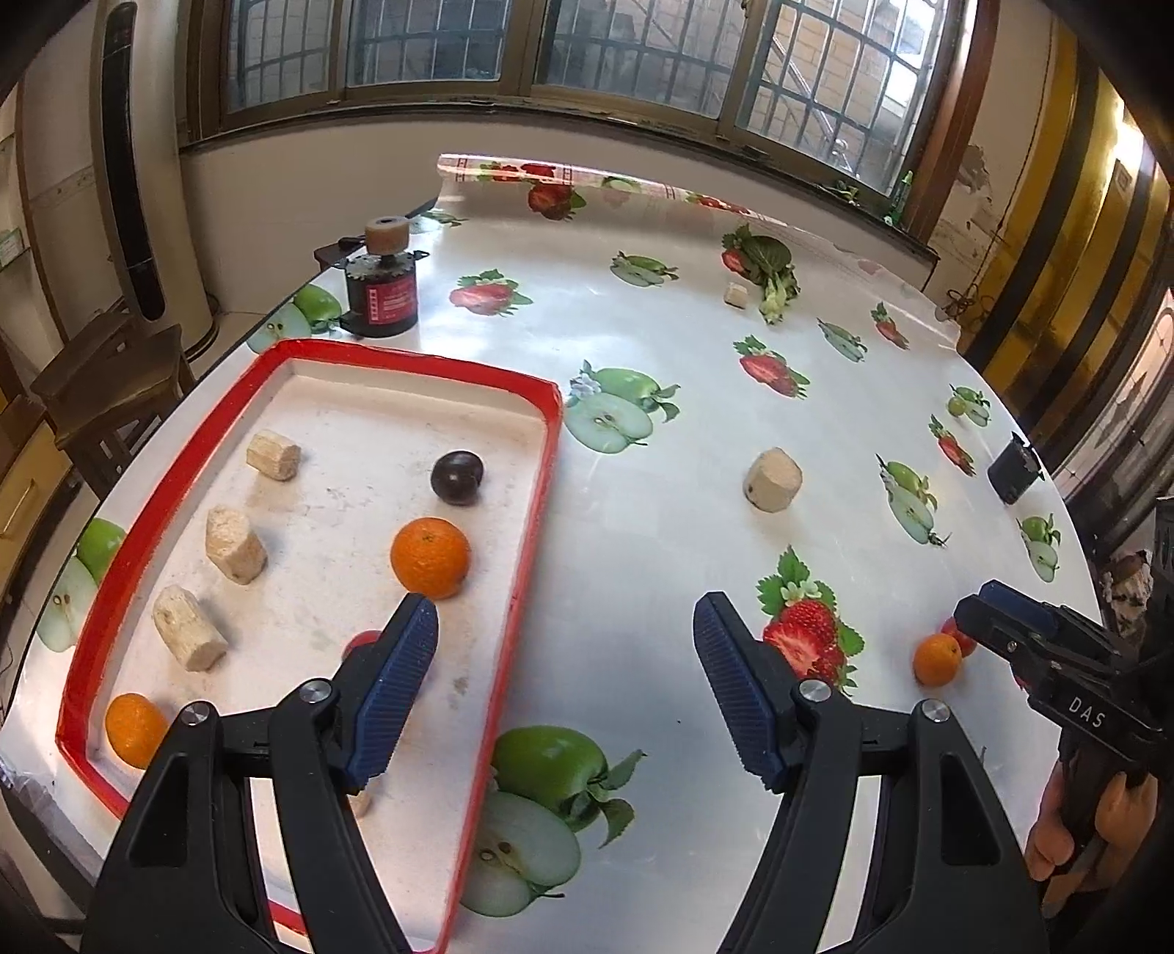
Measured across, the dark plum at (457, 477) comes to 2.6 cm.
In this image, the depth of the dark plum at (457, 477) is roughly 22.2 cm.
